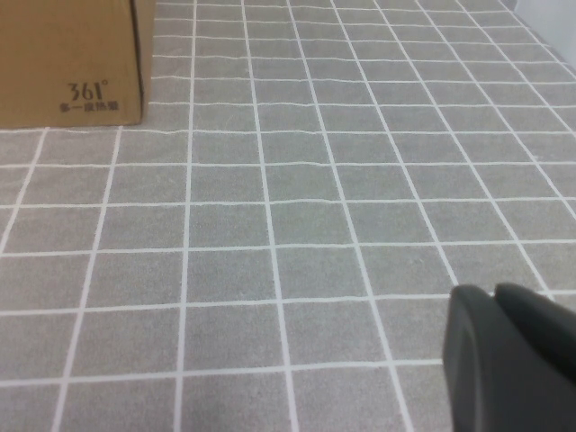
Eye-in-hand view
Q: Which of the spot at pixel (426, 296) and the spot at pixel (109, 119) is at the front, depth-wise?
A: The spot at pixel (426, 296)
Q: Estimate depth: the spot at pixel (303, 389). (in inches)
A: 9.7 inches
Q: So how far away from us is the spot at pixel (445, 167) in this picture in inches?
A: 14.8 inches
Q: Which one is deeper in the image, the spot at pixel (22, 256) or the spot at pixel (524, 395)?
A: The spot at pixel (22, 256)
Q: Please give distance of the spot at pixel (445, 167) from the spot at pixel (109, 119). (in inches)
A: 9.3 inches
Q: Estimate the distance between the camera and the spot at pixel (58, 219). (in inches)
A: 12.6 inches
